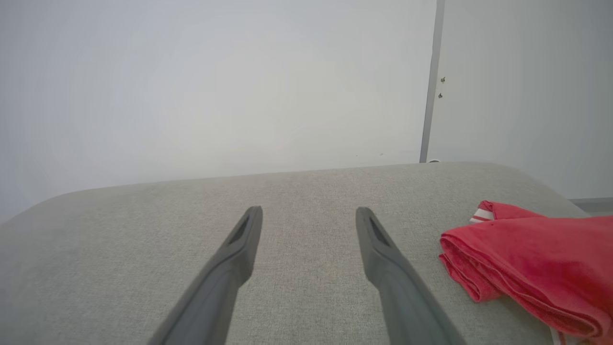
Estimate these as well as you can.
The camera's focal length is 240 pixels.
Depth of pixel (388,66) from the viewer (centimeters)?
Approximately 54.3 centimeters.
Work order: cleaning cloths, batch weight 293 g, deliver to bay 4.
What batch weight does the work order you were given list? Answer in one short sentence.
The work order lists a batch weight of 293 g.
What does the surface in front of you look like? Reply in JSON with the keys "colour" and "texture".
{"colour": "grey", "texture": "finely speckled"}
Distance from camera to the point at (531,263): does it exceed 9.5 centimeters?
Yes.
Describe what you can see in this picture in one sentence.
My two dark gripper fingers reach over a mostly bare grey surface, with a crumpled red cloth at the right and a plain pale wall behind.
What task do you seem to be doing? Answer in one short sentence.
I may be about to handle or fold the red cloth, but I'm not holding anything yet, so it's not certain.
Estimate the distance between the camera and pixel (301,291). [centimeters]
Approximately 23.3 centimeters.
